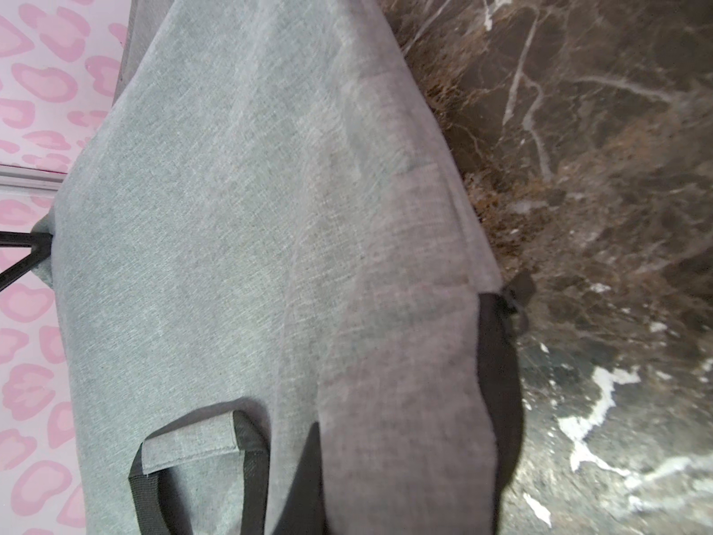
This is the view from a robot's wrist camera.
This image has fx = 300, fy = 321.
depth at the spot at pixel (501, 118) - 161 mm.
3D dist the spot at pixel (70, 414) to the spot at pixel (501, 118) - 780 mm.
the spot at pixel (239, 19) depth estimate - 149 mm.
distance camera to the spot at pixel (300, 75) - 143 mm.
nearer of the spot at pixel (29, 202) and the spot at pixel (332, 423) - The spot at pixel (332, 423).
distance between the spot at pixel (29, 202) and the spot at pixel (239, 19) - 729 mm.
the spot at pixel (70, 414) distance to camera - 519 mm.
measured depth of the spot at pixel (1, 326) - 488 mm.
